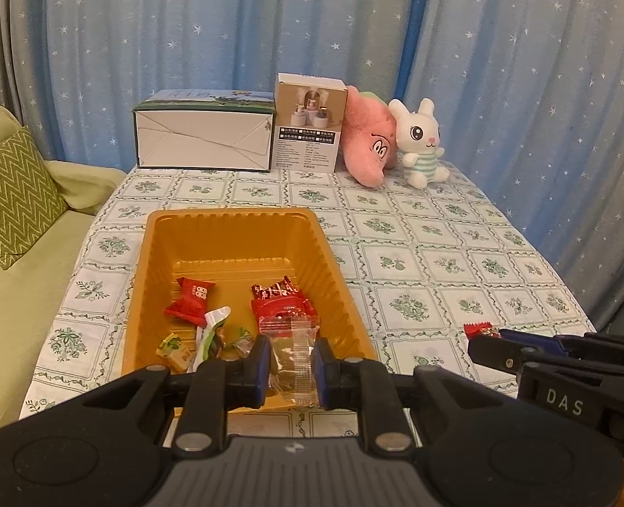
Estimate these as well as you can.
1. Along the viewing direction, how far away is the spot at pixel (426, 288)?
465 millimeters
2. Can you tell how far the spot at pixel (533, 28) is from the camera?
649 millimeters
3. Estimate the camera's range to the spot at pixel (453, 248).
552 millimeters
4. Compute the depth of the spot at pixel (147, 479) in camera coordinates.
44 millimeters
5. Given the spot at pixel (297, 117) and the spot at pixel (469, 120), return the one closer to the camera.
The spot at pixel (297, 117)
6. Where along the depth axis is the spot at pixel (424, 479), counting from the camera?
49 millimeters
